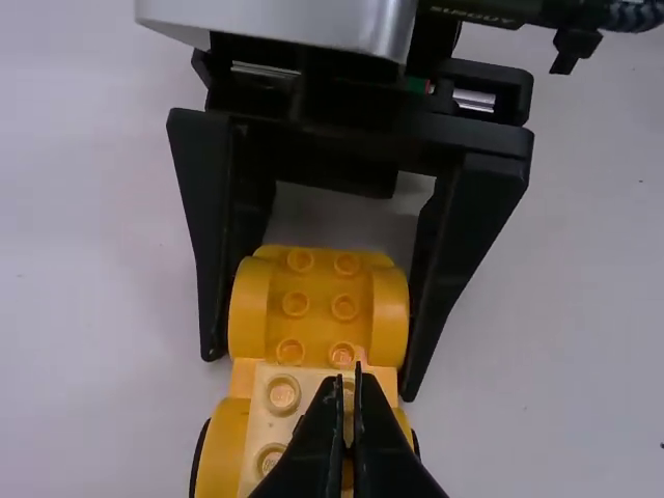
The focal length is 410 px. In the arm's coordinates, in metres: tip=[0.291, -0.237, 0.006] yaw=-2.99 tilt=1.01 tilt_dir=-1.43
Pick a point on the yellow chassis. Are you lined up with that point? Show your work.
Yellow chassis: at (320, 327)
Spot straight below the gripper: (341, 429)
Gap right in the picture ≈ -0.006 m
Gap up in the picture ≈ 0.025 m
Picture right, in the arm's axes = (cos(yaw), sin(yaw)) = (cos(-2.99), sin(-2.99)) = (-0.989, -0.151)
Picture up, in the arm's axes = (-sin(yaw), cos(yaw)) = (0.151, -0.989)
Move = gap right × picture right + gap up × picture up = -0.006 × (-0.989, -0.151) + 0.025 × (0.151, -0.989) = (0.010, -0.024) m
Goal = tip + move = (0.291, -0.237) + (0.010, -0.024) = (0.301, -0.261) m
Length of the move = √(0.010² + (-0.024)²) = 0.026 m
Lined up (within 0.02 m)? 0.026 ≥ 0.02, so no
